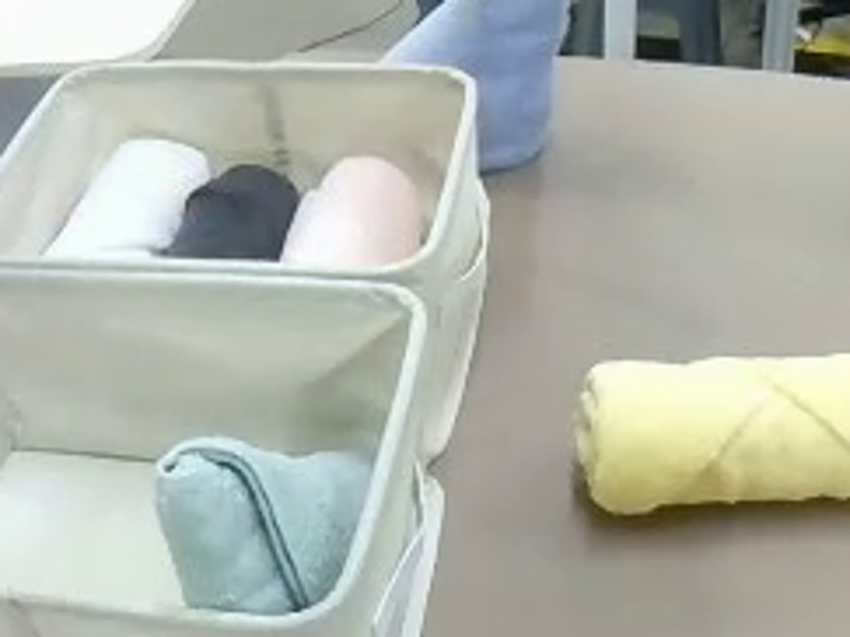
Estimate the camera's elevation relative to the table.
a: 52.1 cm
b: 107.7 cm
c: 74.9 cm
a
